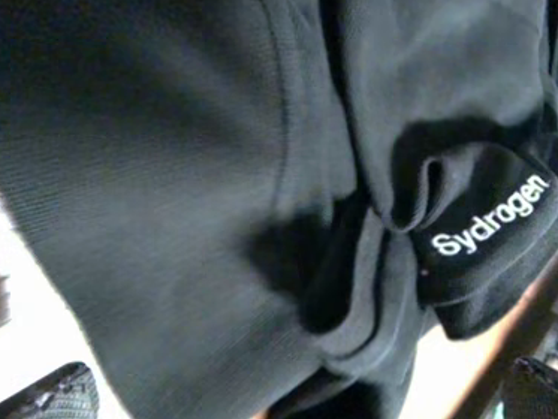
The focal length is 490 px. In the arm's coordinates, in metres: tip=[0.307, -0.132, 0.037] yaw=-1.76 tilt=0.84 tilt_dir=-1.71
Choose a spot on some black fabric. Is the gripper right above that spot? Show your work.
Black fabric: pixel (232, 101)
Spot straight below the gripper: (158, 291)
Offset right in the picture ≈ 0.023 m
Offset up in the picture ≈ 0.046 m
Picture right, in the arm's axes = (cos(yaw), sin(yaw)) = (cos(-1.76), sin(-1.76)) = (-0.188, -0.982)
Picture up, in the arm's axes = (-sin(yaw), cos(yaw)) = (0.982, -0.188)
Move = offset right × picture right + offset up × picture up = 0.023 × (-0.188, -0.982) + 0.046 × (0.982, -0.188) = (0.041, -0.031) m
New position = tip + move = (0.307, -0.132) + (0.041, -0.031) = (0.348, -0.163) m
Distance to move = √(0.041² + (-0.031)²) = 0.051 m
Lined up (within 0.02 m)? 0.051 ≥ 0.02, so no
